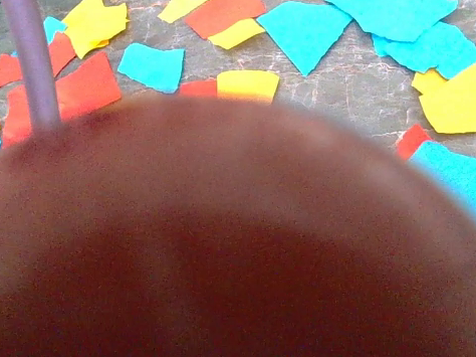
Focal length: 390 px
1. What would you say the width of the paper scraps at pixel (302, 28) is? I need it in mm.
approximately 58 mm
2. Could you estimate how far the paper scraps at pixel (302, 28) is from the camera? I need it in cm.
approximately 32.3 cm
